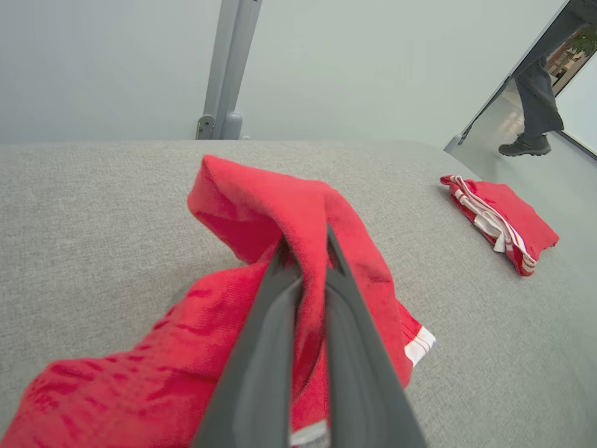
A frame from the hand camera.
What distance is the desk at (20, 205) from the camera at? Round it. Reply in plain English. From where the picture was taken, the desk at (20, 205) is about 0.22 m away.
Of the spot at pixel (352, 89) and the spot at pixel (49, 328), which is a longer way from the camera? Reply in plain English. Given the spot at pixel (352, 89) and the spot at pixel (49, 328), the farther one from the lens is the spot at pixel (352, 89).
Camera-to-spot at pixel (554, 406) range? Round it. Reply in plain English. The spot at pixel (554, 406) has a depth from the camera of 0.29 m.
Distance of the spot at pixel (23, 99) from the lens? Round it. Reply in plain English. In this image, the depth of the spot at pixel (23, 99) is roughly 0.45 m.
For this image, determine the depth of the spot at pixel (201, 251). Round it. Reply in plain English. The spot at pixel (201, 251) lies at roughly 0.24 m from the camera.
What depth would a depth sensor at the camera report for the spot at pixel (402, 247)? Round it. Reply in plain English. As far as I can tell, the spot at pixel (402, 247) is 0.34 m from the camera.
